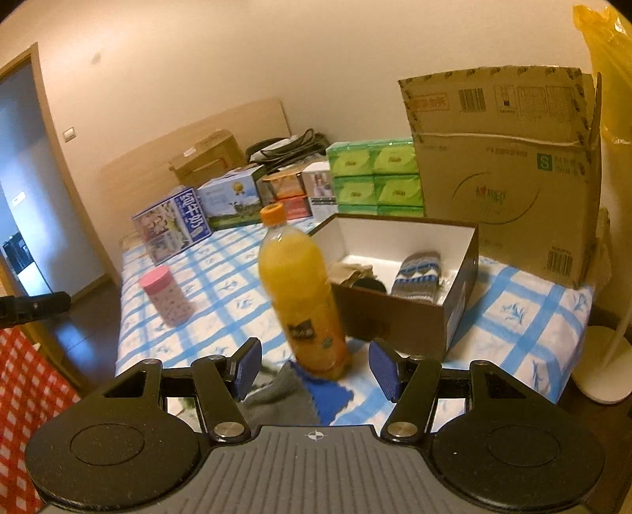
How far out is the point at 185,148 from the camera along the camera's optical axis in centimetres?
168.7

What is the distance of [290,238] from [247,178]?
2.602 ft

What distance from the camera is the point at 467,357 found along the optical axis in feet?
1.32

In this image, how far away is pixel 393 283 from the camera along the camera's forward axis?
2.018 feet

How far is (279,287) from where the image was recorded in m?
0.37

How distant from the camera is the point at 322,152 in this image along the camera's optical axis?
167.5cm

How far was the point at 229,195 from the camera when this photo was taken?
1.12 m

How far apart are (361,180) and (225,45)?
69.35 inches

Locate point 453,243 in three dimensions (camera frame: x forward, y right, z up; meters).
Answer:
(0.549, 0.279, 0.060)

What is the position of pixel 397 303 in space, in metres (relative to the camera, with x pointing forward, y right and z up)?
(0.393, 0.112, -0.040)

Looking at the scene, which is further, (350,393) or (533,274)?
(533,274)

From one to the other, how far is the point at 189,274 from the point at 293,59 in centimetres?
152.6

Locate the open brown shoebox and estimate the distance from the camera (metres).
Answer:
(399, 316), 0.406 metres

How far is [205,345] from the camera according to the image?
0.60 metres

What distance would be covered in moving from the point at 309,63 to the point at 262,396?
5.834 ft

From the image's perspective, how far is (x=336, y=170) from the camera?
0.80m

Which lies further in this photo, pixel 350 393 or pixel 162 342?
pixel 162 342

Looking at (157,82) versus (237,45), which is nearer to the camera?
(157,82)

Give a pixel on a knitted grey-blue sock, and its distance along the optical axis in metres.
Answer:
(419, 273), 0.556 metres
